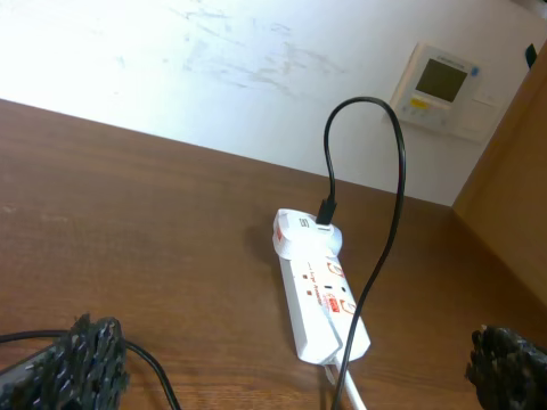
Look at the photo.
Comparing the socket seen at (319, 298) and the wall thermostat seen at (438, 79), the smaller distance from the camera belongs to the socket.
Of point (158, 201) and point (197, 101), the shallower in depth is point (158, 201).
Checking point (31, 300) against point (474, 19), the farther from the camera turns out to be point (474, 19).
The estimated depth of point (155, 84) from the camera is 56.4 cm.
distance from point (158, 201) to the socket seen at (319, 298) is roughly 22.7 cm
